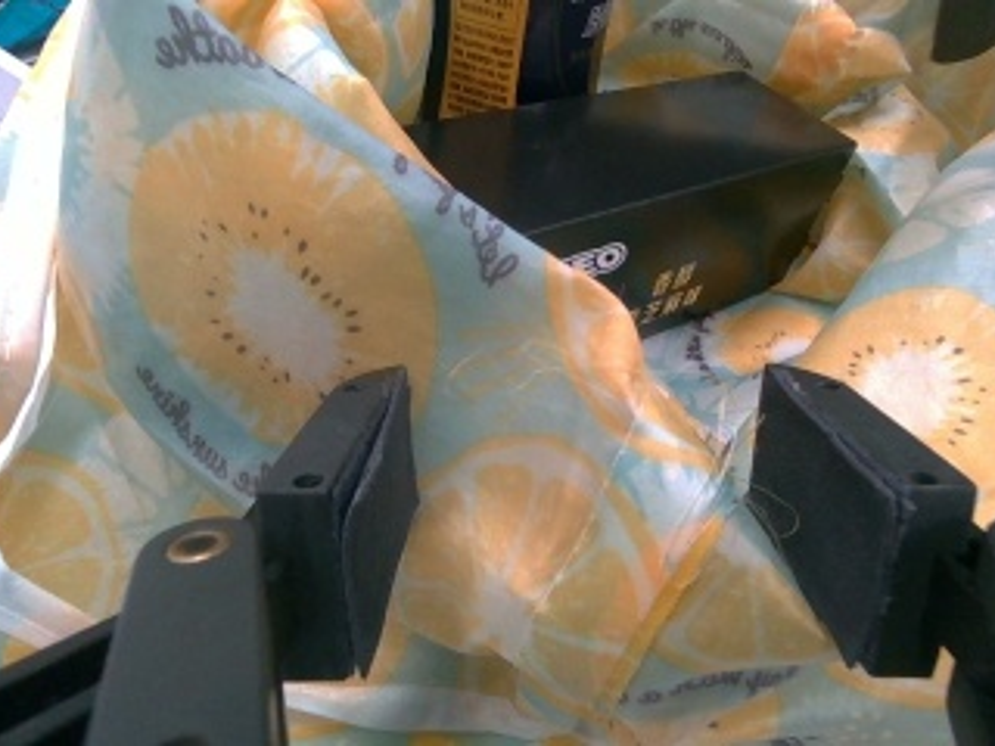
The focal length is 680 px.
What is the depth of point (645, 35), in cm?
21.3
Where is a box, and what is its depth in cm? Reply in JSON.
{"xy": [666, 178], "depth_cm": 16.8}
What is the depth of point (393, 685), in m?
0.109
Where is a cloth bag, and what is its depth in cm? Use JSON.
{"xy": [225, 253], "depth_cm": 9.4}
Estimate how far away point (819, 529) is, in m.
0.081
